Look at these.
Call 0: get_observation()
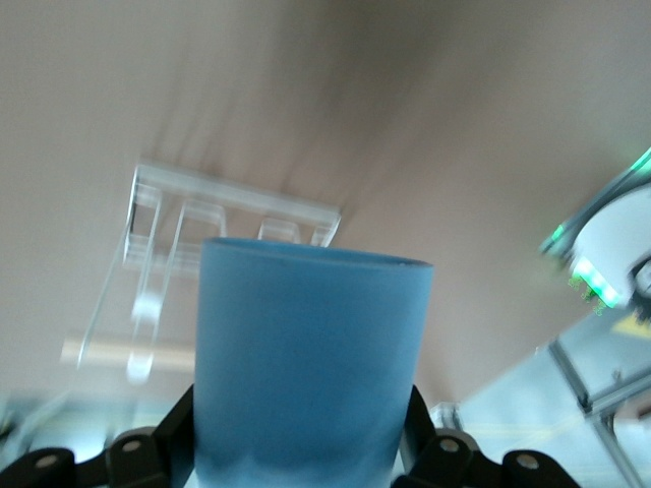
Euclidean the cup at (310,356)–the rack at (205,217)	372 millimeters
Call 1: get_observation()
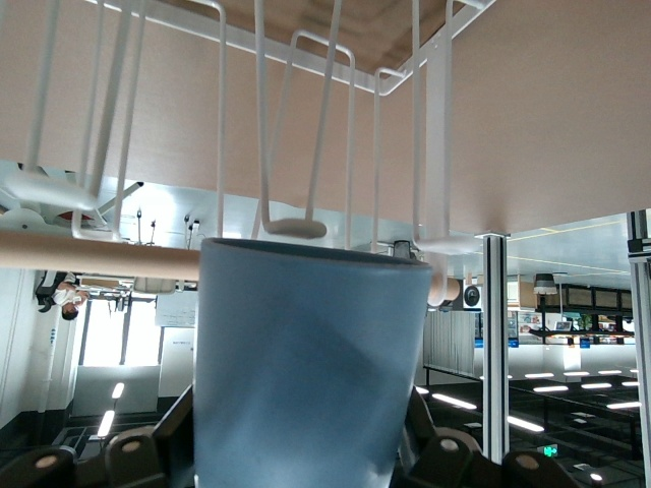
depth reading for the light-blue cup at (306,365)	97 millimeters
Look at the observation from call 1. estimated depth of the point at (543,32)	248 millimeters
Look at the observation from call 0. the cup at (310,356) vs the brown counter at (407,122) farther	the brown counter
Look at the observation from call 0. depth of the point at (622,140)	440 millimeters
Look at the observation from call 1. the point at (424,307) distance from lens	114 millimeters
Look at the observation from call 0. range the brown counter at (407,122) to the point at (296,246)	286 millimeters
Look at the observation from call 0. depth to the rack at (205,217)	442 millimeters
